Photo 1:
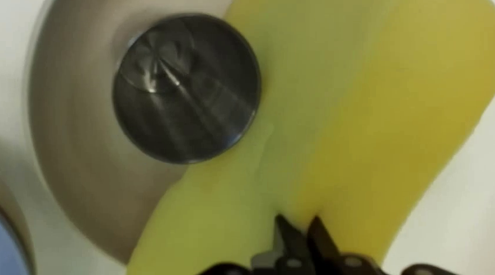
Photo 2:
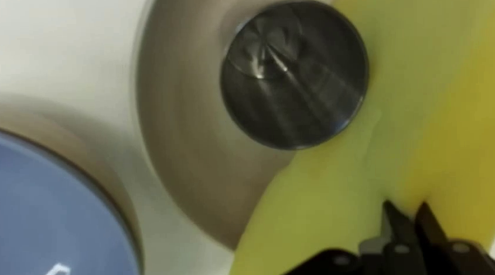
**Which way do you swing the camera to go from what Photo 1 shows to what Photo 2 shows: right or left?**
left

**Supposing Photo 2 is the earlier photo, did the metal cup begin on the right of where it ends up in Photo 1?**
yes

